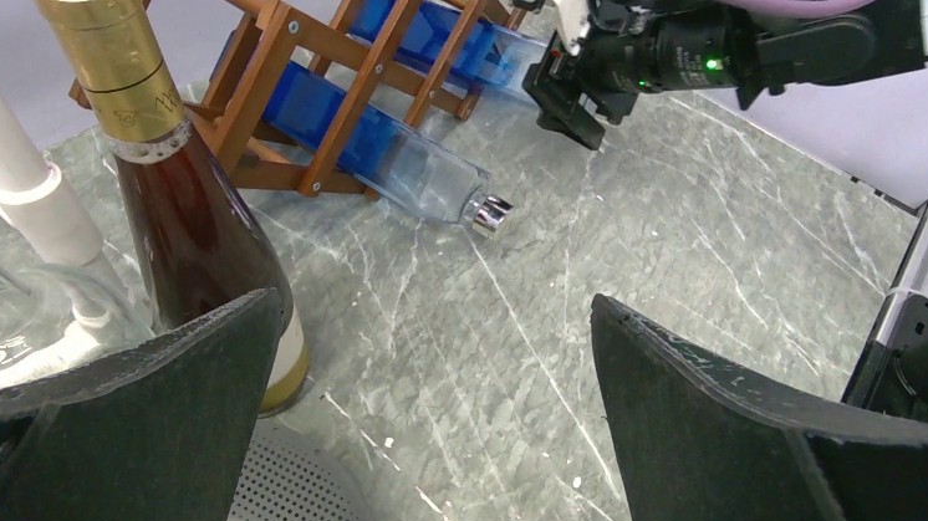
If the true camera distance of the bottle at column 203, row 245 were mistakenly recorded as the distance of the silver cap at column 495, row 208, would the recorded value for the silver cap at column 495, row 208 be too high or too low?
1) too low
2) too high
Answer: 1
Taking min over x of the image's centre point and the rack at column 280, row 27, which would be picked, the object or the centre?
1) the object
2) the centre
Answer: 1
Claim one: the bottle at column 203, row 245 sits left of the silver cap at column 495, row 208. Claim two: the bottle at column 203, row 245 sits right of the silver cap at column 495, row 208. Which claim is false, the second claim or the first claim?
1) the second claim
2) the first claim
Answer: 1
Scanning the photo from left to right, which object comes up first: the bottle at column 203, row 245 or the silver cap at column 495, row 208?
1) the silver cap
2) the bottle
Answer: 2
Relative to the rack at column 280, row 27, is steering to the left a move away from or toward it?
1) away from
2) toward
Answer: 2
